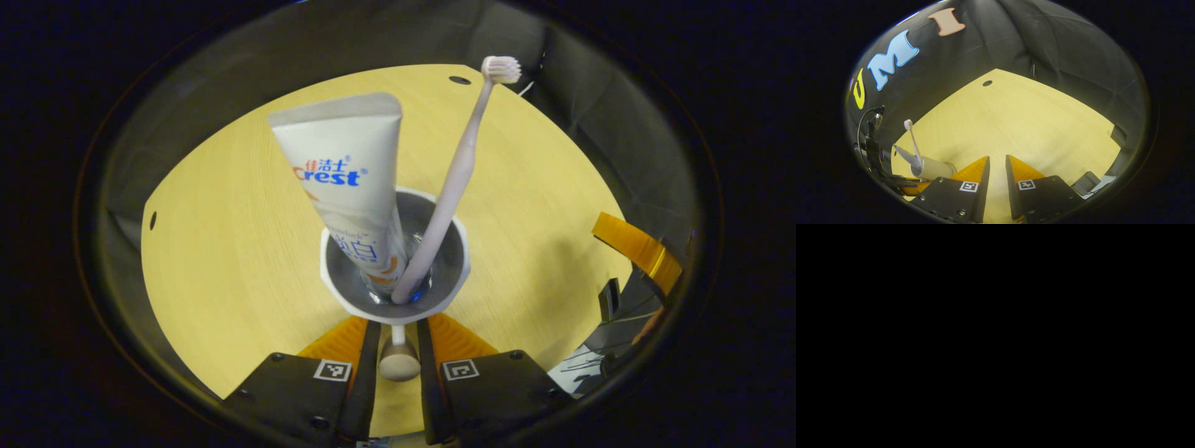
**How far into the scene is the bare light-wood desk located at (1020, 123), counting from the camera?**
26.7 cm

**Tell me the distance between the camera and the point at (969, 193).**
6.0 cm

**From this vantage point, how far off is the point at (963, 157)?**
25.9 cm

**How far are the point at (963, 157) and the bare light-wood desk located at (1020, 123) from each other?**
18.5 cm

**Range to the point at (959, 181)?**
7.5 cm

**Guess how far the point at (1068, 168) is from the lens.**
14.4 cm

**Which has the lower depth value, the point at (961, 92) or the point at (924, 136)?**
the point at (924, 136)

